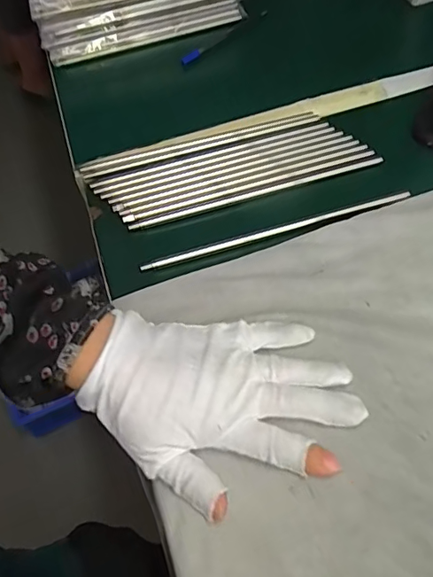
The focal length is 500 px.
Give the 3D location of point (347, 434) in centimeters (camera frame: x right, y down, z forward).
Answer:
(7.9, 8.8, 32.1)

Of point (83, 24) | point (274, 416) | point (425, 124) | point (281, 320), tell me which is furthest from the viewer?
point (83, 24)

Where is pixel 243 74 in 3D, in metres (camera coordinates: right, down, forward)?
(0.037, -0.289, 0.647)

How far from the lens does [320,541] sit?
29.3 centimetres

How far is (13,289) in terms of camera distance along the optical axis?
291mm

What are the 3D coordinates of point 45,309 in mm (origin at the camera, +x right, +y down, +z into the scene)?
(-99, 12, 286)

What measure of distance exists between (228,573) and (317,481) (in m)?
0.069

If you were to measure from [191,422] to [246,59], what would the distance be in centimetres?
49.9

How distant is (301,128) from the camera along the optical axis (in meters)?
0.461

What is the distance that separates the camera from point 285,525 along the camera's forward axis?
29.7cm

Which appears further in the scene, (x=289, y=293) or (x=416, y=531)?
(x=289, y=293)

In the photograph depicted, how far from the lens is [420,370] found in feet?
1.121

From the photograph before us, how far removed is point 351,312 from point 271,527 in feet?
0.493

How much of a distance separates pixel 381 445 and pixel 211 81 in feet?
1.614

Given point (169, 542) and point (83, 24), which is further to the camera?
point (83, 24)

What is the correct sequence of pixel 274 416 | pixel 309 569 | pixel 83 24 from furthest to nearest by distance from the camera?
pixel 83 24
pixel 274 416
pixel 309 569

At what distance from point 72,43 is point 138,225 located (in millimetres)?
284

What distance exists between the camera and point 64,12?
52.0 centimetres

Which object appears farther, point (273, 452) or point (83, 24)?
point (83, 24)

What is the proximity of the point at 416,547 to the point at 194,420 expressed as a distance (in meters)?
0.135

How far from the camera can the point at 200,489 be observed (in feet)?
0.964

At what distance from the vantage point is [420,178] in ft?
1.396

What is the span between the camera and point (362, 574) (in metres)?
0.285
